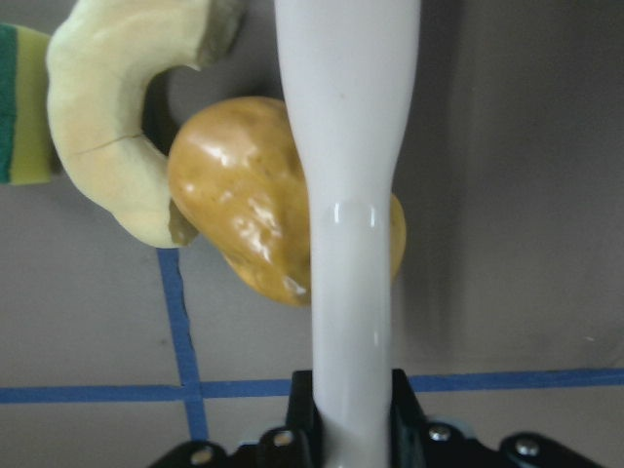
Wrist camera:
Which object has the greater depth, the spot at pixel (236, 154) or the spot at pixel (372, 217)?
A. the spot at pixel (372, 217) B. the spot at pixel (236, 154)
B. the spot at pixel (236, 154)
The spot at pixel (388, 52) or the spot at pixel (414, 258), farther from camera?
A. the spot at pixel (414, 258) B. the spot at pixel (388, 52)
A. the spot at pixel (414, 258)
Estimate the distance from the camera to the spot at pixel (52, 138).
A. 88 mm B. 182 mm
B. 182 mm
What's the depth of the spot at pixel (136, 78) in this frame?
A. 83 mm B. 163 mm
B. 163 mm
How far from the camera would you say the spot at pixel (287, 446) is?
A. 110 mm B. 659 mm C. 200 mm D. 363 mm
A. 110 mm
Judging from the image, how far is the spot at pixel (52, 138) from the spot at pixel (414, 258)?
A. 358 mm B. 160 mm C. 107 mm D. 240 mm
B. 160 mm
